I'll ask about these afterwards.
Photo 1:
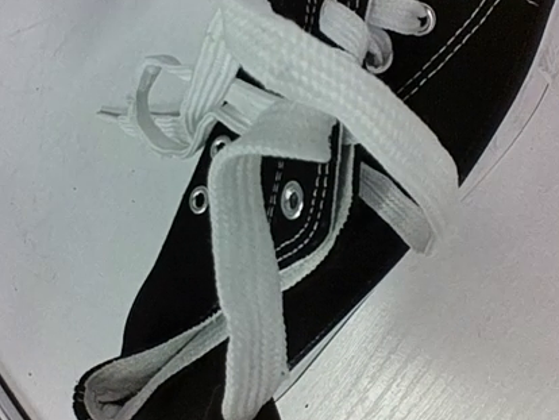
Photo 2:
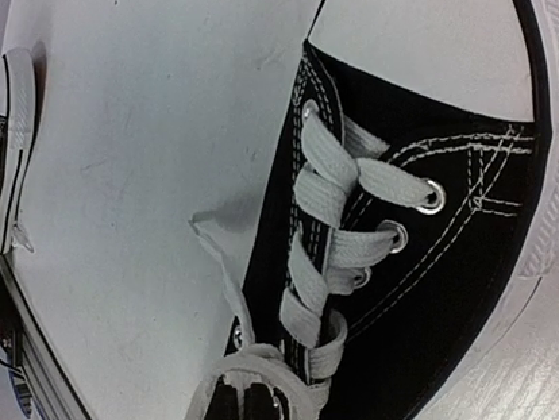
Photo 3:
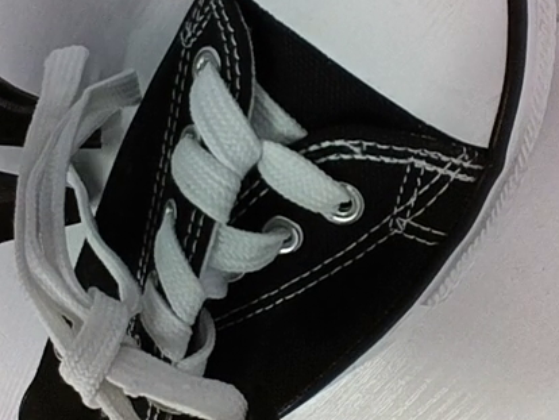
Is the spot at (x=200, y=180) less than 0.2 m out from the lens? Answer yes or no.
Yes.
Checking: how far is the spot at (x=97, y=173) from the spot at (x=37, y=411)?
~0.092 m.
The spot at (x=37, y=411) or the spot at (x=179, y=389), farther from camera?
The spot at (x=37, y=411).
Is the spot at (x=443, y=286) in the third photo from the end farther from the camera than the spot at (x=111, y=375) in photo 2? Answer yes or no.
No.
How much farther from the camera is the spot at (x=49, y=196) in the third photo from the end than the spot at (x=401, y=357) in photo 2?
0.110 m.
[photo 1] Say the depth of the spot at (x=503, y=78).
~0.109 m.
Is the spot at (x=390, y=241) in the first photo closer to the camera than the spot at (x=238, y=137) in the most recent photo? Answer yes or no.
No.
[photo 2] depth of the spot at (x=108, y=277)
~0.303 m.
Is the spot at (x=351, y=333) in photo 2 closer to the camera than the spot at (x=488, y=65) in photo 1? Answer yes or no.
No.
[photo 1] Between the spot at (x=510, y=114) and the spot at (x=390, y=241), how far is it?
~0.048 m.
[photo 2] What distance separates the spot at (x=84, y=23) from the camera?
~0.318 m.
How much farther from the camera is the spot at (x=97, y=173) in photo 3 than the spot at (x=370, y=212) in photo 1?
0.029 m.
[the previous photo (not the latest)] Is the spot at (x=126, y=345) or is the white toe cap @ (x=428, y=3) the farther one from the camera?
The spot at (x=126, y=345).
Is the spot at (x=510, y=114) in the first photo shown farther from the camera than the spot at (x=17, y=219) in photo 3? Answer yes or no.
Yes.
